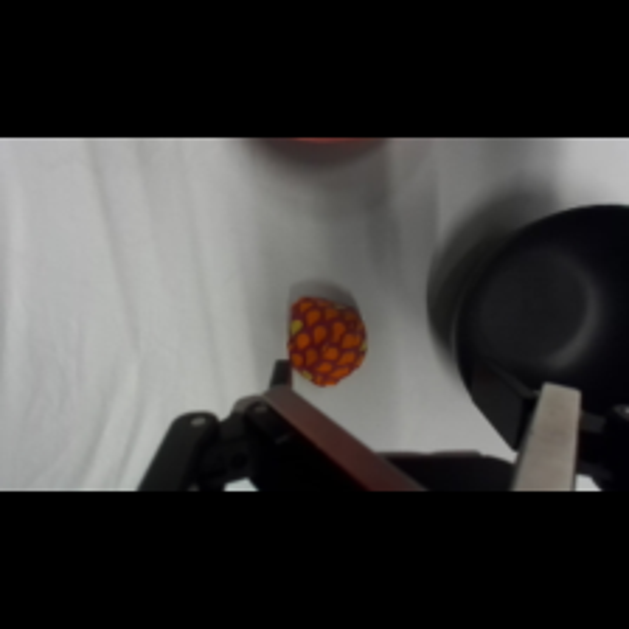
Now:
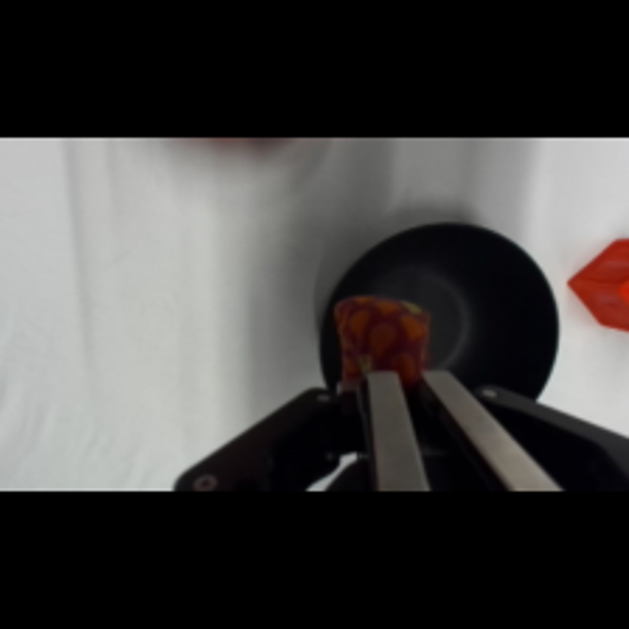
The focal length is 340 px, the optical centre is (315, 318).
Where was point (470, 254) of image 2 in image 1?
[607, 231]
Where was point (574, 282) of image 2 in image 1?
out of view
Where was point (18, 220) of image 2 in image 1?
[142, 248]
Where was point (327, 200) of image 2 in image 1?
[437, 191]
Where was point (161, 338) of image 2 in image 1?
[279, 345]
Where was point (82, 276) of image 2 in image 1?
[203, 294]
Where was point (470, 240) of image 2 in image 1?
[614, 218]
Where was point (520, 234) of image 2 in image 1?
out of view
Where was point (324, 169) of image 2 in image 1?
[433, 159]
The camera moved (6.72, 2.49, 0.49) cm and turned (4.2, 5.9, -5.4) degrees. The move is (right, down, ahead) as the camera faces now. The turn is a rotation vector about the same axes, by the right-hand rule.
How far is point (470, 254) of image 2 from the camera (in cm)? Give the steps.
In image 1: (607, 231)
Lens distortion: small
Corrected for the turn = (607, 231) rotated by (-4.2, -5.9, 5.4) degrees = (553, 286)
Disparity in x = 553 − 470 = 83 px
Pixels from centre = 553 − 315 = 238 px
Depth = (focal length × move right − pixels from centre × move ahead) / disparity = (340 × 6.72 − 238 × 0.49) / 83 = (2284.8 − 116.62) / 83 = 2168.18 / 83 = 26.1 cm
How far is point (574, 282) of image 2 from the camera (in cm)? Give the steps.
In image 1: out of view, so can't triangulate
Depth ≈ 30.0 cm
